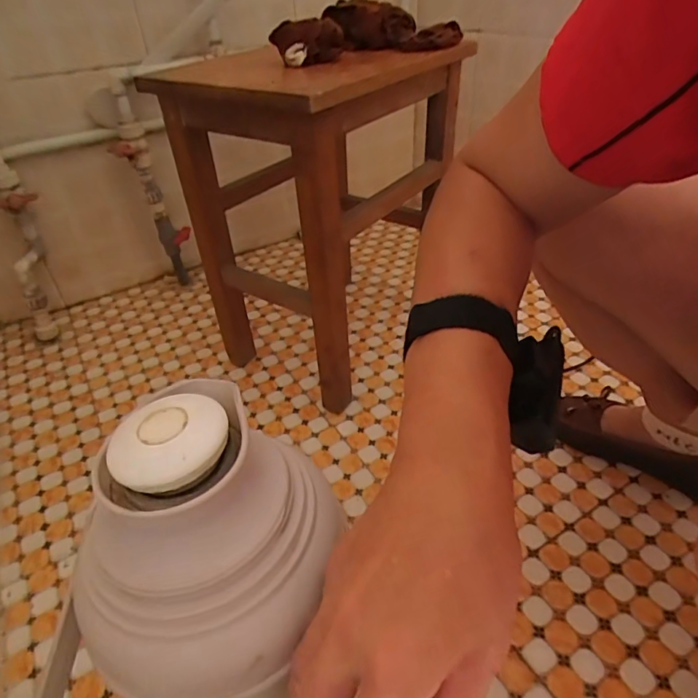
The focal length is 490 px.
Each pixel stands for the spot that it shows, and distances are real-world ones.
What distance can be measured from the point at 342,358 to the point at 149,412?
1.583ft

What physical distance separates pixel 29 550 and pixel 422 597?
0.601 meters

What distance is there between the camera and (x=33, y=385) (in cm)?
81.5

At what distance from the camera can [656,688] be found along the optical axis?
0.442 meters

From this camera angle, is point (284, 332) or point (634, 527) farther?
point (284, 332)

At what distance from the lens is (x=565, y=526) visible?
0.577 metres

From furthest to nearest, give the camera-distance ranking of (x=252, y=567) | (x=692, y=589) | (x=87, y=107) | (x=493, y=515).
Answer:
(x=87, y=107)
(x=692, y=589)
(x=252, y=567)
(x=493, y=515)

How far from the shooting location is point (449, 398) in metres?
0.226

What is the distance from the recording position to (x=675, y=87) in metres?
0.205

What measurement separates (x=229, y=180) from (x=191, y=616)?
23.43 inches

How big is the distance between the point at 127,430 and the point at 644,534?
585 mm

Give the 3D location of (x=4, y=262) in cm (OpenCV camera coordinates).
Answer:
(-61.9, -15.5, 87.3)

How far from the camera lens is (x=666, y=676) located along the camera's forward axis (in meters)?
0.449

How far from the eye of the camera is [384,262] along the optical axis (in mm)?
1089

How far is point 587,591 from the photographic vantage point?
515 mm

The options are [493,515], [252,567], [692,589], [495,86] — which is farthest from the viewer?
[495,86]

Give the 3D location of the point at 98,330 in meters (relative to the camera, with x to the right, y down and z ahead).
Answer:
(-0.474, -0.035, 0.919)

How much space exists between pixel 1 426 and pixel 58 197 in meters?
0.400

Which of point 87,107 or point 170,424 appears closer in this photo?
point 170,424

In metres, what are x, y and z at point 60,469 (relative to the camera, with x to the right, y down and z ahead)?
(-0.410, 0.171, 0.689)

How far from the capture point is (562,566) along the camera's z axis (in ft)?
1.763

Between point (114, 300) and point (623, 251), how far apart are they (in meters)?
0.926

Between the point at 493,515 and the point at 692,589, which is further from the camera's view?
the point at 692,589
